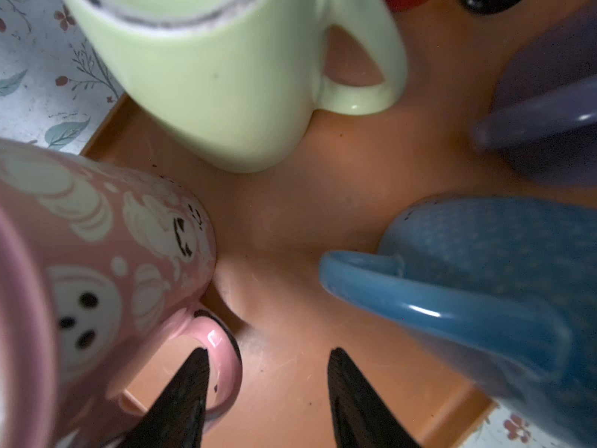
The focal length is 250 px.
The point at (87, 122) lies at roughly 14.1 centimeters from the camera.
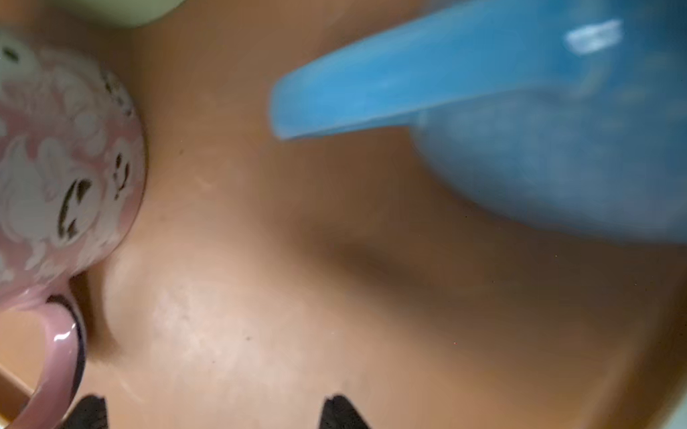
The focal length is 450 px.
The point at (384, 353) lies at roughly 16.8 centimeters from the camera.
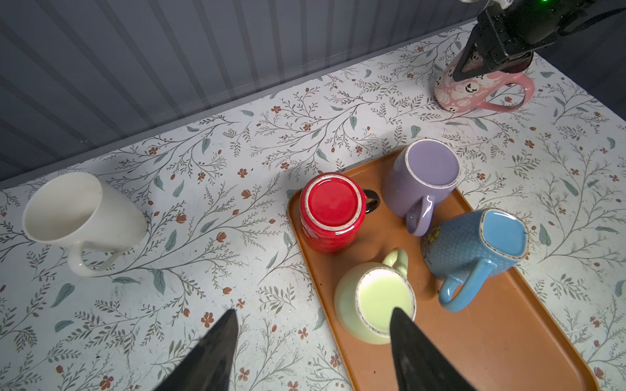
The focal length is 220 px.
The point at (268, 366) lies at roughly 27.4 centimeters from the camera.
